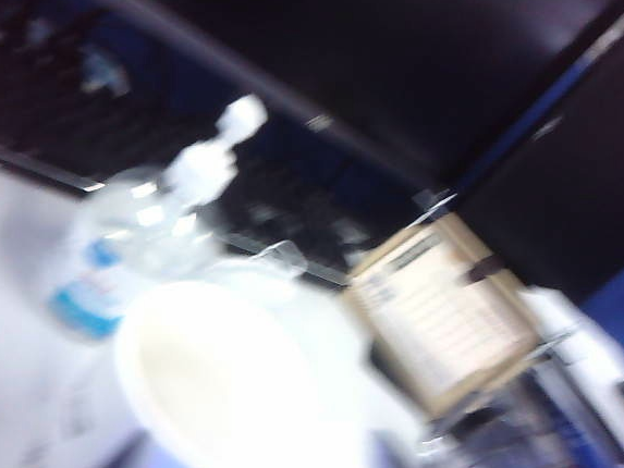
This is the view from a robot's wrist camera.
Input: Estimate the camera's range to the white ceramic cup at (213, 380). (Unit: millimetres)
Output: Roughly 211mm from the viewpoint.
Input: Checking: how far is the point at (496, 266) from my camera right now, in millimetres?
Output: 550mm, roughly.
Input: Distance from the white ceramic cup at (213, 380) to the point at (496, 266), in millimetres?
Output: Around 420mm.
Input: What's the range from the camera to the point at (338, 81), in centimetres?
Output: Looks like 50.4cm.
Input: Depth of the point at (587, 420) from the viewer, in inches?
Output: Looks like 24.4in.
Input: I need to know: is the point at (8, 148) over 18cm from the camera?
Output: yes
